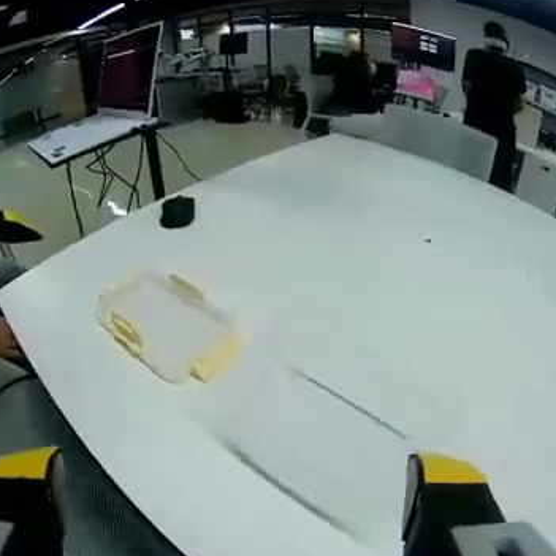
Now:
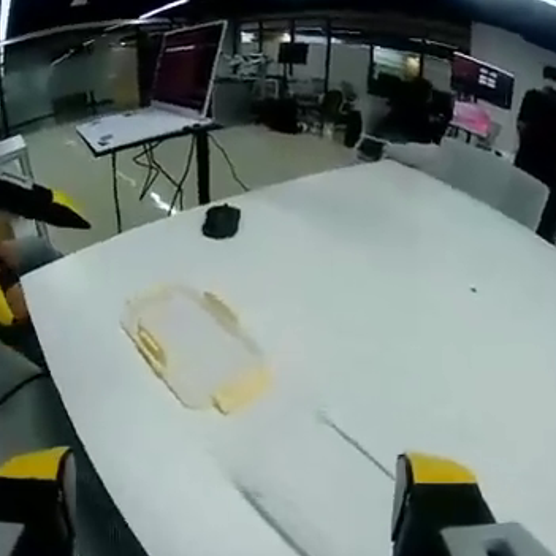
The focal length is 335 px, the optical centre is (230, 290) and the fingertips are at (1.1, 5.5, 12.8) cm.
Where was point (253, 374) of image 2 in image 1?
[224, 342]
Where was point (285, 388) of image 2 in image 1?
[258, 351]
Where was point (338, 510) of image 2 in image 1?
[328, 455]
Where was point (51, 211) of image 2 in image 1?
[6, 229]
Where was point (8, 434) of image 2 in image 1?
out of view
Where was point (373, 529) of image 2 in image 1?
[366, 469]
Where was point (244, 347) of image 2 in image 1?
[212, 320]
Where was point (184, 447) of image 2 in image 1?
[170, 418]
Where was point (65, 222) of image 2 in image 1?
[22, 238]
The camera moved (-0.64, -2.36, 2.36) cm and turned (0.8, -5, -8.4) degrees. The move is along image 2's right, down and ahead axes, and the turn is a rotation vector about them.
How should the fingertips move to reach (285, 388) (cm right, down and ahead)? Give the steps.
In image 1: (258, 351)
Lens distortion: too large to triangulate
Estimated depth ≈ 33.4 cm
Right of the camera ≈ 5.8 cm
Down from the camera ≈ 10.2 cm
Offset = (right, down, depth) - fingertips = (5.8, 10.2, 33.4) - (1.1, 5.5, 12.8) = (4.7, 4.7, 20.6) cm
Is that point where the fingertips would close? no
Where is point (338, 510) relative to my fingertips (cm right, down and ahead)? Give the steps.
In image 1: (328, 455)
Lens distortion: too large to triangulate
Estimated depth ≈ 23.0 cm
Right of the camera ≈ 9.2 cm
Down from the camera ≈ 18.8 cm
Offset = (right, down, depth) - fingertips = (9.2, 18.8, 23.0) - (1.1, 5.5, 12.8) = (8.1, 13.3, 10.2) cm
Is that point where the fingertips would close? no
